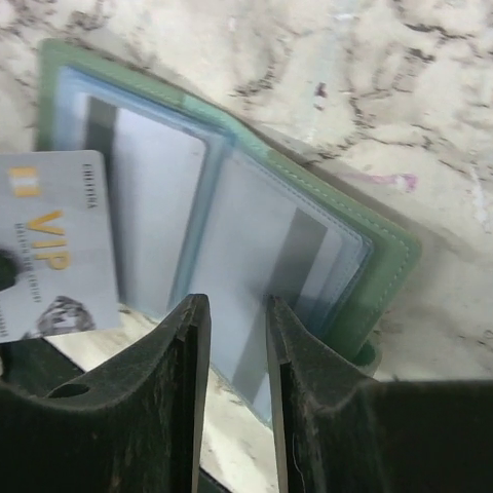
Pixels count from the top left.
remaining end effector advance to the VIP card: 0.028 m
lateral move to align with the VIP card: left 0.076 m
